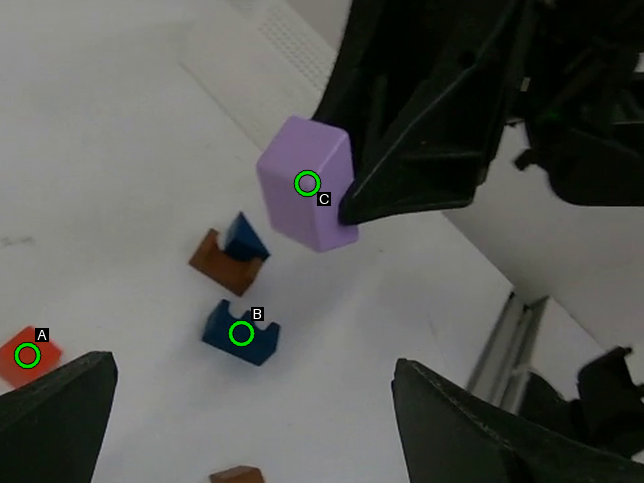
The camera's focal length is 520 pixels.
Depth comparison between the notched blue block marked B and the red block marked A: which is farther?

The notched blue block is farther.

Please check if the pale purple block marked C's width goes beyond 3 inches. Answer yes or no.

no

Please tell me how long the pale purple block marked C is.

2 inches or so.

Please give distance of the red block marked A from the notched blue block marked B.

Around 7 inches, point to point.

